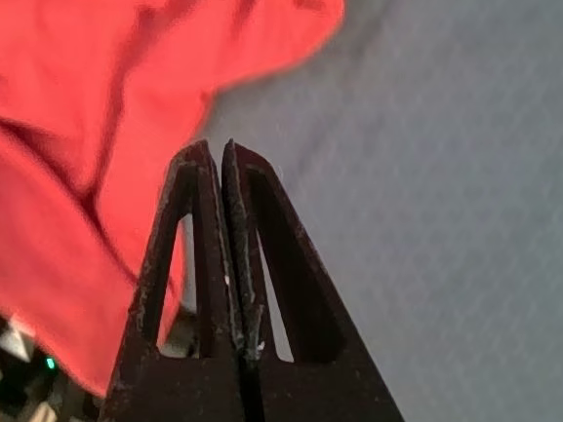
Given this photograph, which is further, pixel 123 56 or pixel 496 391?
pixel 496 391

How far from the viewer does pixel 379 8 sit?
0.175 m

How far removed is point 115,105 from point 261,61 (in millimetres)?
44

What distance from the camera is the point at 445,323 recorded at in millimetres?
225

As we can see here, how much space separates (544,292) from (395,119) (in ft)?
0.243

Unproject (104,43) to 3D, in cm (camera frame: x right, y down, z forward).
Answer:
(-4.9, -4.7, 16.6)

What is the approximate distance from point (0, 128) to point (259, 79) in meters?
0.082

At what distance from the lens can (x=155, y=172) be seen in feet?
0.594

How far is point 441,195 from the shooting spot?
20.1 cm

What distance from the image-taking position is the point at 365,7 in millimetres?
176

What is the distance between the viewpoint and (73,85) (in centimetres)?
17.7

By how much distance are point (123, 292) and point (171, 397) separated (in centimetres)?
12.3

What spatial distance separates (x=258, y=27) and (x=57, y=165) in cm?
7.9

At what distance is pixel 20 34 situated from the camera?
0.176 meters

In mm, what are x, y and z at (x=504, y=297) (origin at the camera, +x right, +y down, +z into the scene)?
(69, 27, 217)

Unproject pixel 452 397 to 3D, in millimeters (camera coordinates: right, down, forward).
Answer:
(58, 65, 242)

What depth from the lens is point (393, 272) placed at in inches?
8.54

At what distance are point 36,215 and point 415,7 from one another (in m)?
0.126

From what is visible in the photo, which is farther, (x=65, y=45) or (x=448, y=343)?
(x=448, y=343)

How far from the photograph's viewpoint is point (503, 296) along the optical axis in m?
0.216
